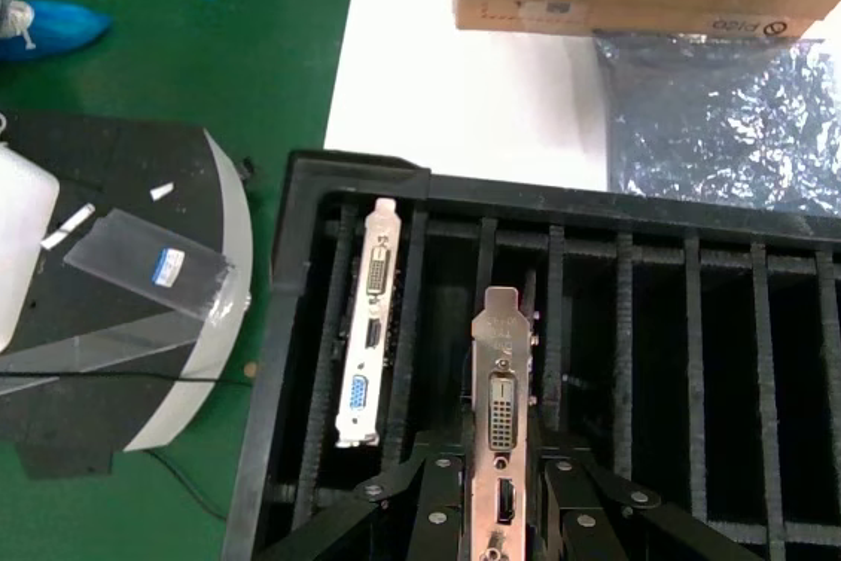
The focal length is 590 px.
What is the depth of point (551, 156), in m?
0.490
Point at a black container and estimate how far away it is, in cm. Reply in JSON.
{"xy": [737, 356], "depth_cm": 34.0}
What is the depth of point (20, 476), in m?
0.982
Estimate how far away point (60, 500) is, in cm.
97.5
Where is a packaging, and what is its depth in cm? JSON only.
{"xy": [128, 252], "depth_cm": 86.4}
